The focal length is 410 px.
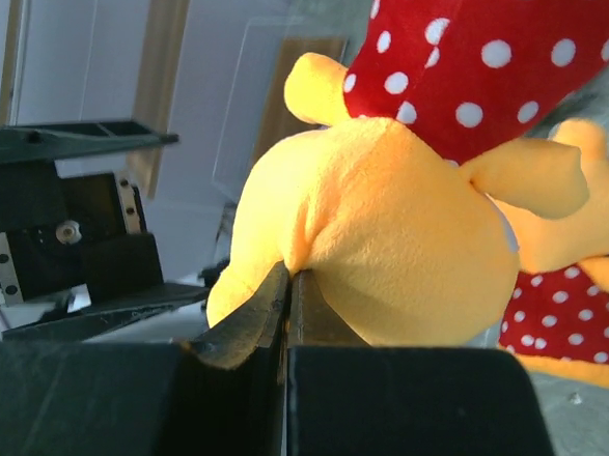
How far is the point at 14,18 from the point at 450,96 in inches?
18.88

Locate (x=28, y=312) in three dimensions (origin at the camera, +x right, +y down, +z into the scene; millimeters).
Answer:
(-175, 53, 258)

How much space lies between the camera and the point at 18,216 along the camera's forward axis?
24.2 cm

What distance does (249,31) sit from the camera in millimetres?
732

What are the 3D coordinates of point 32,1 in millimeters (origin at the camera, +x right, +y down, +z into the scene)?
(-380, -317, 559)

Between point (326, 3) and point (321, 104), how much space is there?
615 mm

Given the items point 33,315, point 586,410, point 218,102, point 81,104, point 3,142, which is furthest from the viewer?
point 218,102

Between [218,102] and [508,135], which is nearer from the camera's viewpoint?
[508,135]

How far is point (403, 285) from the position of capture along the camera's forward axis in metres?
0.134

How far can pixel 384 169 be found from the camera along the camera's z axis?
0.129 meters

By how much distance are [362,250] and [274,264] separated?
0.031m

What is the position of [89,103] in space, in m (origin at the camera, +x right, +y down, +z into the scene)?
(-0.342, -0.199, 0.642)

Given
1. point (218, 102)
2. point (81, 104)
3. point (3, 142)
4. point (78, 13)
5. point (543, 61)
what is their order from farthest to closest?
point (218, 102) → point (81, 104) → point (78, 13) → point (3, 142) → point (543, 61)

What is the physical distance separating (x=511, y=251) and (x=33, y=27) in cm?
69.5

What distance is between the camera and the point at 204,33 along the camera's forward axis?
27.72 inches

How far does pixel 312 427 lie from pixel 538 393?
1.383 feet

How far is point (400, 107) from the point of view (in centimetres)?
13.3

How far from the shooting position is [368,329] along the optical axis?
139 mm

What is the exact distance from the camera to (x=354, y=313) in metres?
0.137

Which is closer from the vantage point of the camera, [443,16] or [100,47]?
[443,16]

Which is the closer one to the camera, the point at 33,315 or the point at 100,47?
the point at 33,315

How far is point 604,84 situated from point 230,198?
69.8 cm

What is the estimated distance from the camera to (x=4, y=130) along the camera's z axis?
0.731ft
